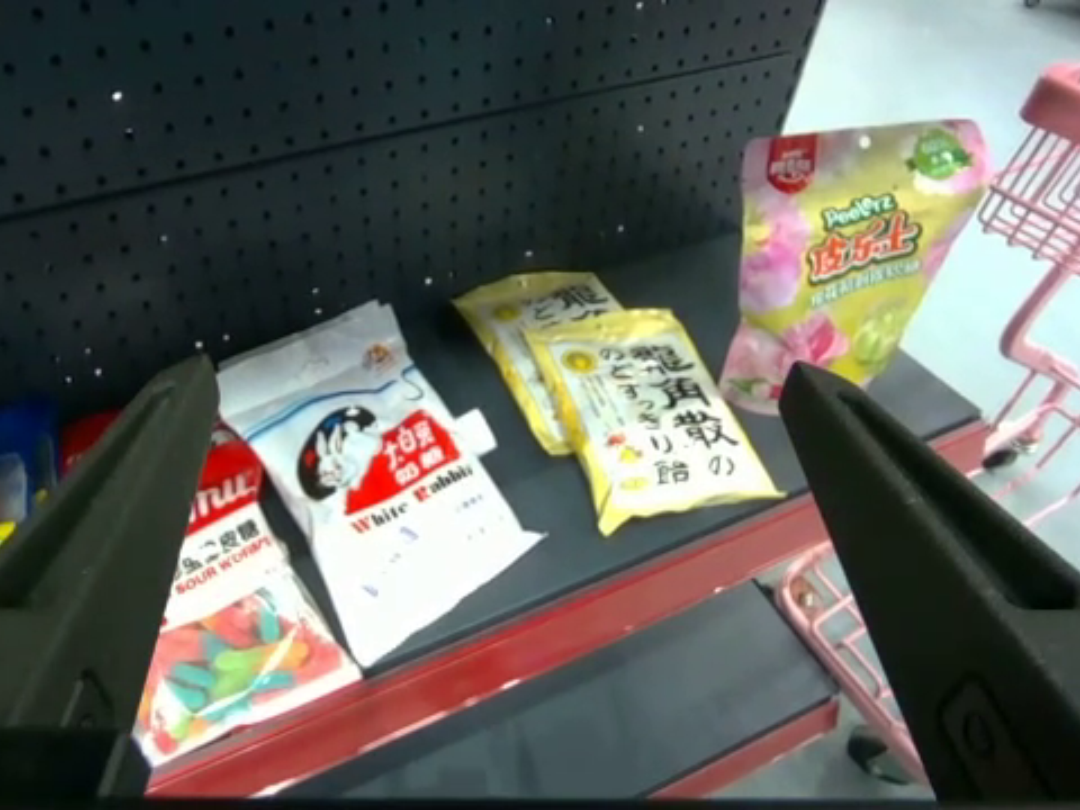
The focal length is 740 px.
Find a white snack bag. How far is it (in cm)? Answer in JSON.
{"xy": [331, 406], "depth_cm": 50.1}
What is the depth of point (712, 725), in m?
0.806
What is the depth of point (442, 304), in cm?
64.7
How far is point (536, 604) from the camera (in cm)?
46.3
